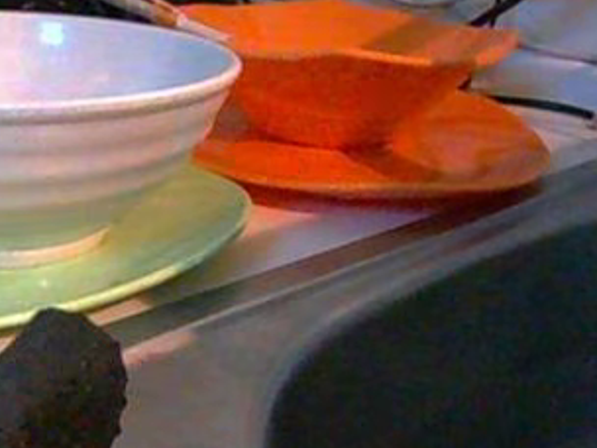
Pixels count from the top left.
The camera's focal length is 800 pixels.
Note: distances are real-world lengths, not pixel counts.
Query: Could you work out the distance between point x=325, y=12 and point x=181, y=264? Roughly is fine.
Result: 310 millimeters
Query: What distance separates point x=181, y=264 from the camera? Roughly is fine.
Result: 246 millimeters
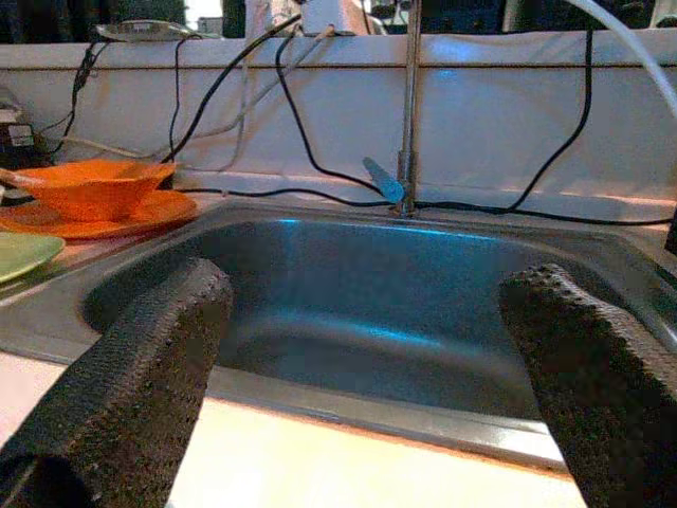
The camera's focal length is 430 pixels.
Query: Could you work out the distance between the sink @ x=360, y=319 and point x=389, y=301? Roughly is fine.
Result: 51 millimeters
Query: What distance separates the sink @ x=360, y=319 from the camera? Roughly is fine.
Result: 589 millimeters
